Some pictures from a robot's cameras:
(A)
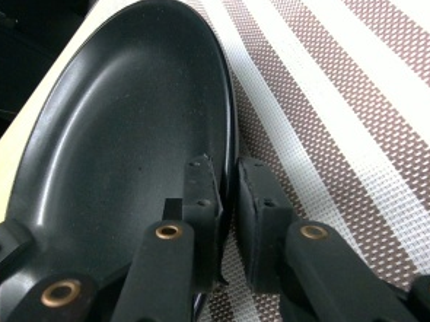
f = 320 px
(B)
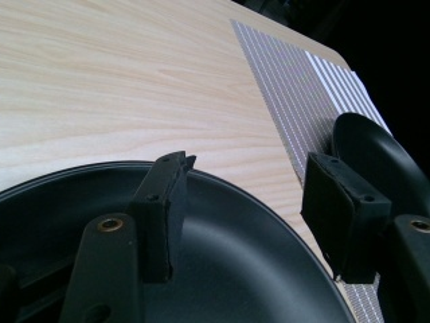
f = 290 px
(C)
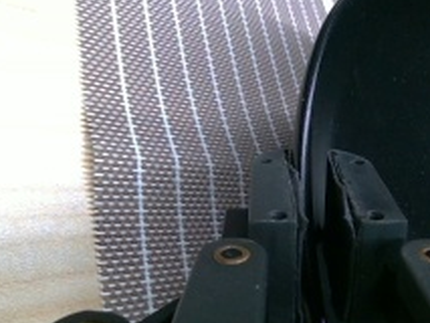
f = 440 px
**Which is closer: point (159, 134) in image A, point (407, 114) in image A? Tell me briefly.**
point (407, 114) in image A

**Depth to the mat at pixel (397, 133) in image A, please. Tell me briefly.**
About 0.112 m from the camera.

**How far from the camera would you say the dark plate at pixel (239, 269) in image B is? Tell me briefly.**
Maybe 0.161 m.

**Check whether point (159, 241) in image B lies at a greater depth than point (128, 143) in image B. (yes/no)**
No.

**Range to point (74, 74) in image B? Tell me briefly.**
0.192 m or so.

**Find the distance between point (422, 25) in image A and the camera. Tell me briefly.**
Estimated at 0.118 m.

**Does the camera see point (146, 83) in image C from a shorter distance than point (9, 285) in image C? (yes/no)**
No.

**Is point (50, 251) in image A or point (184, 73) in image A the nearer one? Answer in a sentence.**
That's point (184, 73) in image A.

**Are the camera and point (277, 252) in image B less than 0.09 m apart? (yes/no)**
No.

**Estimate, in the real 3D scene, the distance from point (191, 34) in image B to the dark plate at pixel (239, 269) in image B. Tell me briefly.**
0.233 m or so.

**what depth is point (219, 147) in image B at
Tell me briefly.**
0.232 m.

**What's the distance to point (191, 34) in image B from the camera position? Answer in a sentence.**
I'd say 0.294 m.

